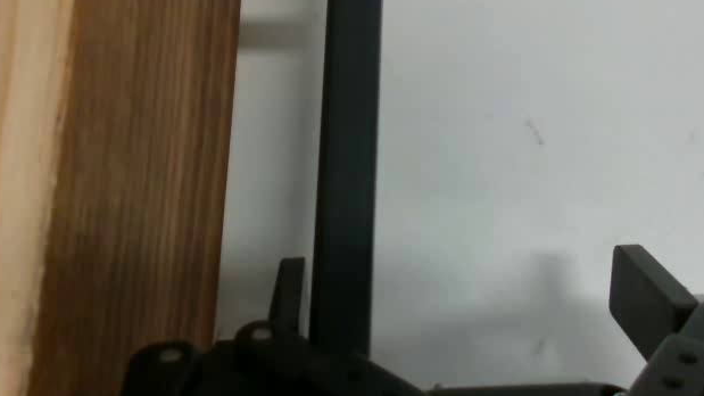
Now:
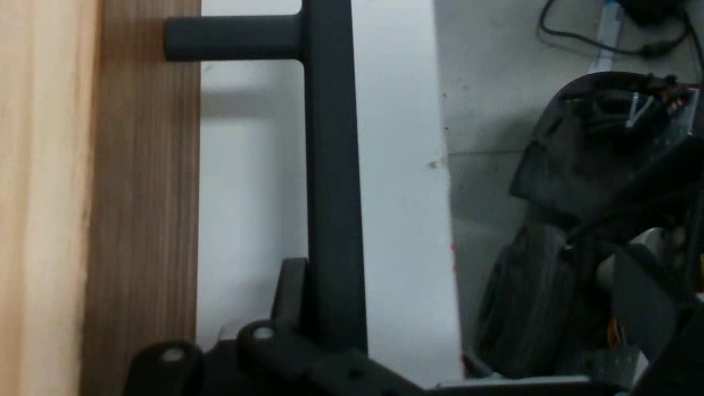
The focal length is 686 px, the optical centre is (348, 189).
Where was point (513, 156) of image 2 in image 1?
out of view
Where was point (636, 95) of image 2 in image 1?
out of view
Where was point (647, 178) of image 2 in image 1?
out of view
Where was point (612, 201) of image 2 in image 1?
out of view
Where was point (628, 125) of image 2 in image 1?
out of view
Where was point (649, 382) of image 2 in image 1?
on the gripper
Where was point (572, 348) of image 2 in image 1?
out of view
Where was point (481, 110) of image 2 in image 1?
out of view
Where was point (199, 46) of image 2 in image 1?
moved
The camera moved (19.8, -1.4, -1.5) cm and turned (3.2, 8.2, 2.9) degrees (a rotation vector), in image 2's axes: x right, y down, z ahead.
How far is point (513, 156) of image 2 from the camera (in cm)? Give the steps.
In image 1: out of view, so can't triangulate
Depth ≈ 83.7 cm
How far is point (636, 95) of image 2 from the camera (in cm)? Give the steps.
In image 1: out of view, so can't triangulate
Depth ≈ 68.6 cm
